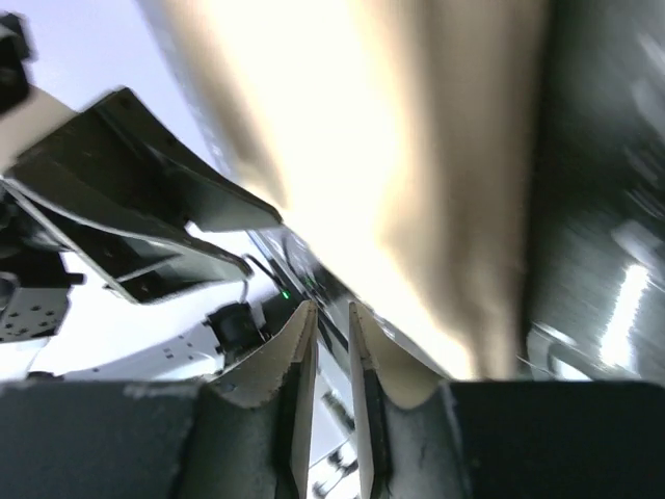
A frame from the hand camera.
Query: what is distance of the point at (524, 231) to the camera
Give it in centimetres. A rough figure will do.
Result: Approximately 12 centimetres.
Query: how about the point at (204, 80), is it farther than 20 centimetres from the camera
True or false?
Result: True
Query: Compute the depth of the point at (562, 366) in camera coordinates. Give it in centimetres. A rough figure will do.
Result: Looks like 13 centimetres.
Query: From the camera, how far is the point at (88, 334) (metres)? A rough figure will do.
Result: The camera is 0.84 metres from the point at (88, 334).
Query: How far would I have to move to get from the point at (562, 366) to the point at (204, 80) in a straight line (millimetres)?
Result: I get 418 millimetres.
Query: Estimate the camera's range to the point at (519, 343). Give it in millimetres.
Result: Estimated at 149 millimetres.
